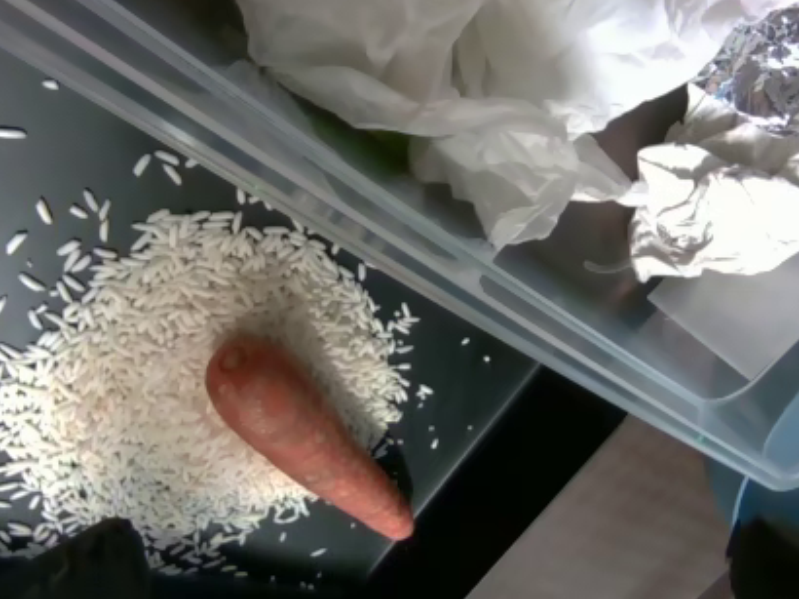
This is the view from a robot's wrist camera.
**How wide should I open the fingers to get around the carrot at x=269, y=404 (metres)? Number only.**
0.023

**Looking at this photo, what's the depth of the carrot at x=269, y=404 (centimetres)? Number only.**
18.1

